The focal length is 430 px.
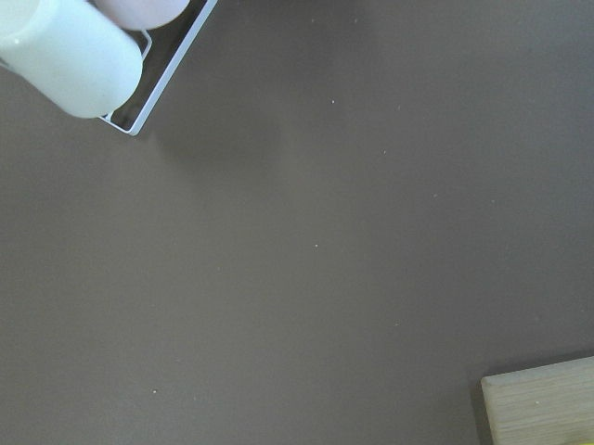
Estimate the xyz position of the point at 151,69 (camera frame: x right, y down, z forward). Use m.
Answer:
(-0.137, -0.146, 0.405)

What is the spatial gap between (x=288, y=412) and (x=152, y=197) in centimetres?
23.8

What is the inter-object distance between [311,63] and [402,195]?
5.81 inches

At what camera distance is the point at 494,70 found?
389 millimetres

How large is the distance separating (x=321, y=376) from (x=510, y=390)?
0.164 metres

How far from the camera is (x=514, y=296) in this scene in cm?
39.0

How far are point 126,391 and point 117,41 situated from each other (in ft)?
1.015

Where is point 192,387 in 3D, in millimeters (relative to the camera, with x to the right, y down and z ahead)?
(-99, 154, 406)

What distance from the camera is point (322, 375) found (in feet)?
1.311

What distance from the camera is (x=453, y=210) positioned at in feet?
1.286

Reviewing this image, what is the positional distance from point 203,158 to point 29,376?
27.1 cm

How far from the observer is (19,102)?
415 millimetres

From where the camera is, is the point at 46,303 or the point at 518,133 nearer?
the point at 518,133

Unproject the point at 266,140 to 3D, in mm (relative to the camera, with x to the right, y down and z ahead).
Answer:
(-28, -79, 401)

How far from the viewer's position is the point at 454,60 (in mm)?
391

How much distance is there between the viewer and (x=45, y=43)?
10.02 inches

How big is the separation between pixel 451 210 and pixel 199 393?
0.289 metres

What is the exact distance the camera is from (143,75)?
15.94 inches

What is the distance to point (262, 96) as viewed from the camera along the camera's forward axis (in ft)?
1.316
